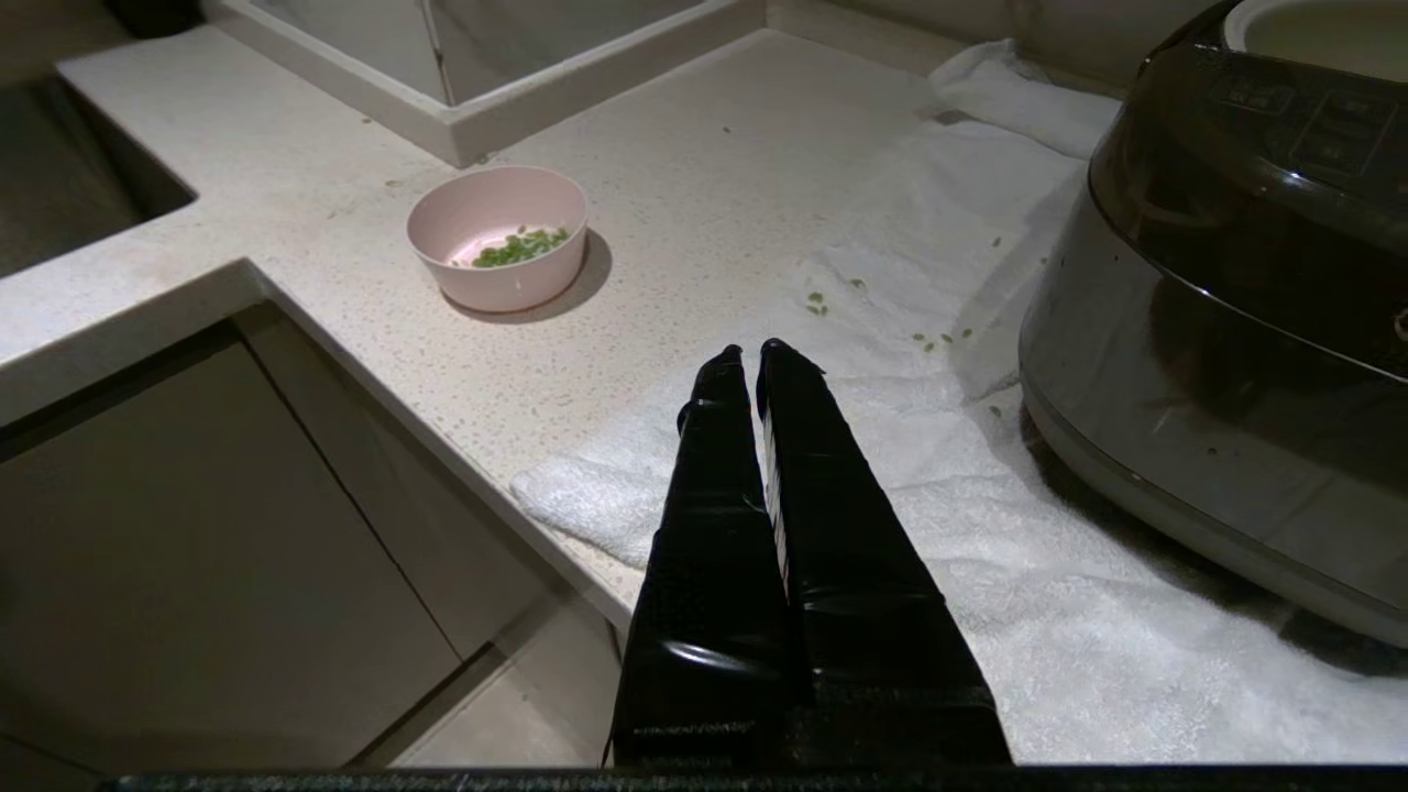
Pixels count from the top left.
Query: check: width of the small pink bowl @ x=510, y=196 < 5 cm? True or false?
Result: false
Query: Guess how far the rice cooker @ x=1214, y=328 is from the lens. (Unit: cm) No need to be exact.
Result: Roughly 24 cm from the viewpoint.
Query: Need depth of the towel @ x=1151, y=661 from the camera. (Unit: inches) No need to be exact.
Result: 12 in.
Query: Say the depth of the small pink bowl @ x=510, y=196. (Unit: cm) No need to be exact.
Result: Around 52 cm.
